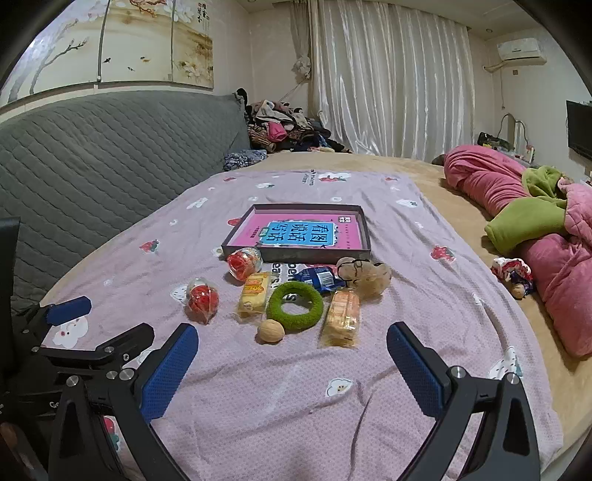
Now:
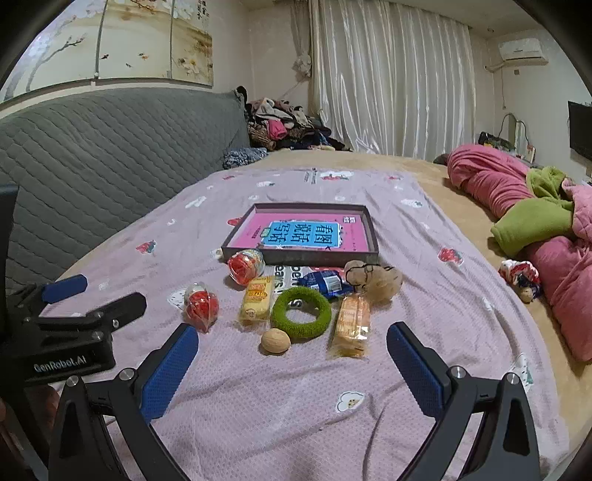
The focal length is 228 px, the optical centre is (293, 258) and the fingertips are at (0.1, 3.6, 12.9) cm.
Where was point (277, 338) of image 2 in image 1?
[272, 328]
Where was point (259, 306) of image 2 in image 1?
[256, 300]
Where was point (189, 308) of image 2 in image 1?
[190, 301]
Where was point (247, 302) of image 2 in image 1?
[245, 295]
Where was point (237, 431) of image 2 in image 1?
[233, 414]
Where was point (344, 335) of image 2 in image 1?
[334, 325]
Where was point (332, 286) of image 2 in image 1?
[324, 281]
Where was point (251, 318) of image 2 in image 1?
[249, 310]
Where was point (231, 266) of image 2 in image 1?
[230, 263]
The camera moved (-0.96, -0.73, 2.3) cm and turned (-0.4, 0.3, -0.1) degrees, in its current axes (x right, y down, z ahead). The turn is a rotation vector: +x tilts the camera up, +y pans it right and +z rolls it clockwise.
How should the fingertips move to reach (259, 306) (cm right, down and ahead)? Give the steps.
Same point in image 1: (256, 300)
Lens distortion: small
With the camera's turn undone = (256, 300) rotated by (0.4, -0.3, 0.1) degrees = (255, 298)
Parallax in y = 298 − 306 = -8 px, too small to triangulate
Estimated depth ≈ 29.6 cm
Right of the camera ≈ -4.5 cm
Down from the camera ≈ 6.4 cm
From the fingertips = (right, down, depth) − fingertips = (-4.5, 6.4, 29.6) − (0.1, 3.6, 12.9) = (-4.6, 2.8, 16.7) cm
Between the fingers? no
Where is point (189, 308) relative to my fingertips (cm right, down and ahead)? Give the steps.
Same point in image 1: (190, 301)
Lens distortion: small
With the camera's turn undone = (190, 301) rotated by (0.4, -0.3, 0.1) degrees = (189, 299)
Parallax in y = 299 − 308 = -9 px, too small to triangulate
Estimated depth ≈ 28.5 cm
Right of the camera ≈ -14.4 cm
Down from the camera ≈ 6.9 cm
From the fingertips = (right, down, depth) − fingertips = (-14.4, 6.9, 28.5) − (0.1, 3.6, 12.9) = (-14.5, 3.3, 15.6) cm
Between the fingers? no
